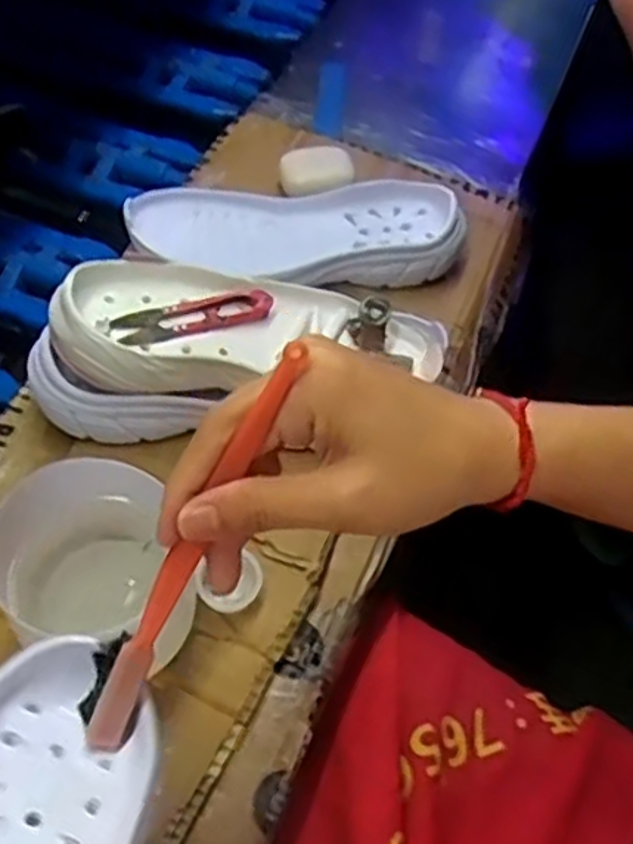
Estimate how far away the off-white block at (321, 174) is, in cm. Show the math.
Edges: (278, 177), (353, 162)
Real size ~ 6.0 cm
Apparent size = sqrt((353 - 278)**2 + (177 - 162)**2) = 76 px
Focal length ~ 860 px
Distance = focal length * real size / apparent size = 860 * 6.0 / 76 = 67.9 cm
